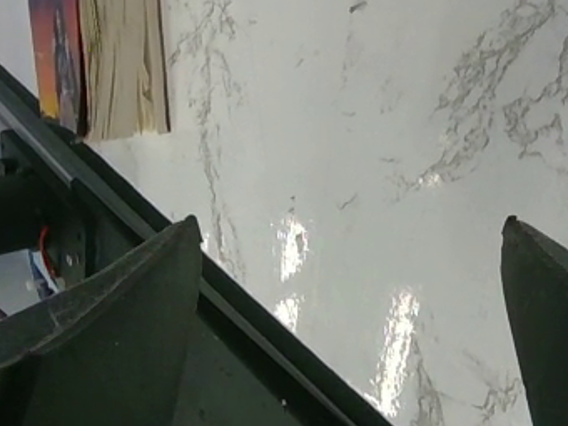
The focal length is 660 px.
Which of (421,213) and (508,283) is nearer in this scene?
(508,283)

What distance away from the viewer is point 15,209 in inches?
20.85

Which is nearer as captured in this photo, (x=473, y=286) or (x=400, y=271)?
(x=473, y=286)

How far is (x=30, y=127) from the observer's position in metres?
0.585

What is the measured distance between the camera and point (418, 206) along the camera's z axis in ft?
0.755

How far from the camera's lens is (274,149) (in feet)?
0.967

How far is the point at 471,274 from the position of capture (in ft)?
0.712

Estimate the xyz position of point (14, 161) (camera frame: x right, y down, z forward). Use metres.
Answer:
(-0.232, -0.046, 0.592)

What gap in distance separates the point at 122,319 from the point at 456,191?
139 millimetres

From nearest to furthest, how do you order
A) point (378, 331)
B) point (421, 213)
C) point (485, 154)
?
1. point (485, 154)
2. point (421, 213)
3. point (378, 331)

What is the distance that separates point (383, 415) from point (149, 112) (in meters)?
0.202

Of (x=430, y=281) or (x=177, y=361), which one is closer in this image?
(x=177, y=361)

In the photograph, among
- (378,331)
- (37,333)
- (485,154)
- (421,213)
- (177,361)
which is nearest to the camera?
(37,333)

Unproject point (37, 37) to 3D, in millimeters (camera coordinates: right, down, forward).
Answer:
(-165, -119, 449)

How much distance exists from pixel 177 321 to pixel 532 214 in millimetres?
113

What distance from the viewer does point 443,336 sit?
23.4cm

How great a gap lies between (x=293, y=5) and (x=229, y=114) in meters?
0.073

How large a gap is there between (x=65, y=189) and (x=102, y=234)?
0.214 ft

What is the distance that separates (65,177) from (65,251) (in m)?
0.056

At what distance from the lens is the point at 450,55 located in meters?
0.204

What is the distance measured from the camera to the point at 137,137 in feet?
1.345

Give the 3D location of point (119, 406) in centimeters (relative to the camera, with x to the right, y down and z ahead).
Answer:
(-2.4, 2.9, 10.5)

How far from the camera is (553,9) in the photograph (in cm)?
17.1
